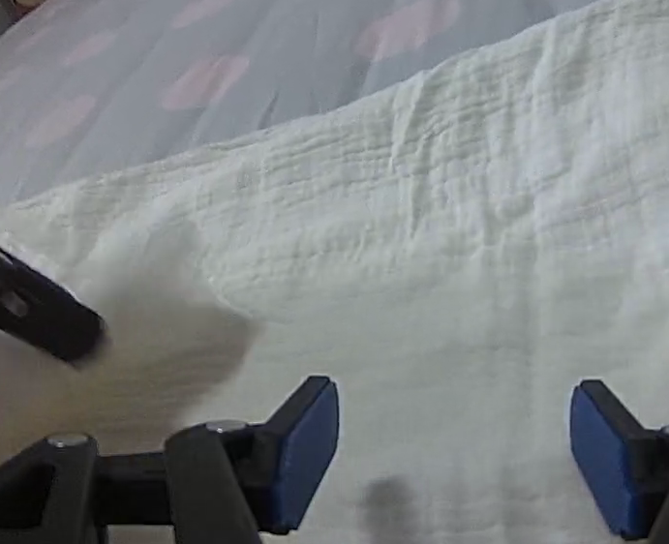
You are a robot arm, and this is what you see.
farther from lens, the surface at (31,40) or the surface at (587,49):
The surface at (31,40)
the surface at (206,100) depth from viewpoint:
480 mm
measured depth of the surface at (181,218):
358 mm
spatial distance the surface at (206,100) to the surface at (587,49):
292 mm
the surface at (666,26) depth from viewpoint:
243 mm
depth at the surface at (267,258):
310 mm
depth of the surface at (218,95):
474 mm
